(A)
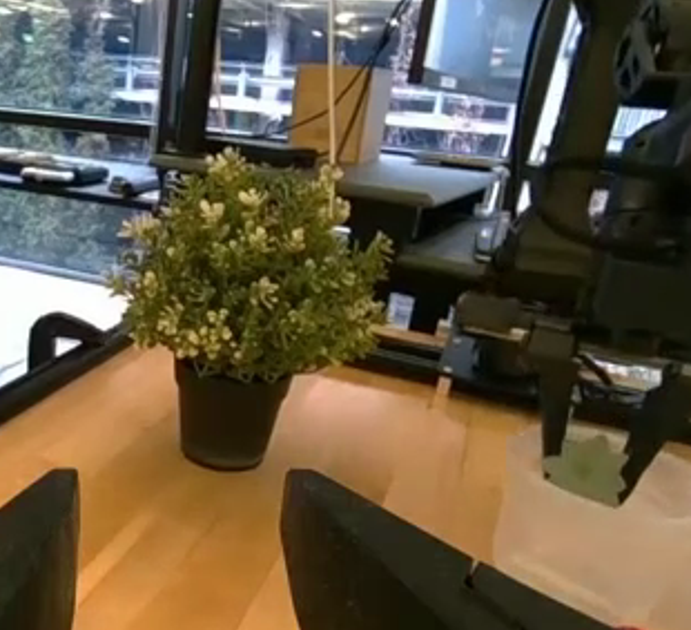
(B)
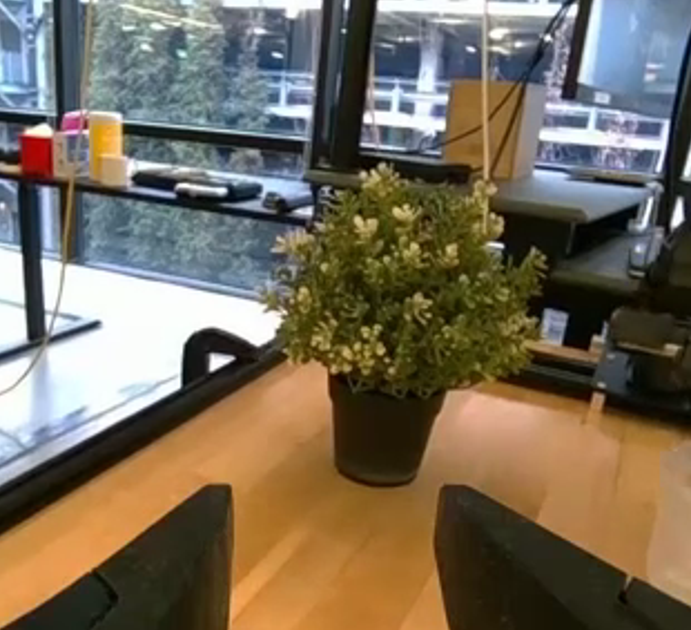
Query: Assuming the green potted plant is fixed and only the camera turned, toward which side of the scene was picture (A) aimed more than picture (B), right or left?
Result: Right.
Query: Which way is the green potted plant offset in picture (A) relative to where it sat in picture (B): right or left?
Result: Left.
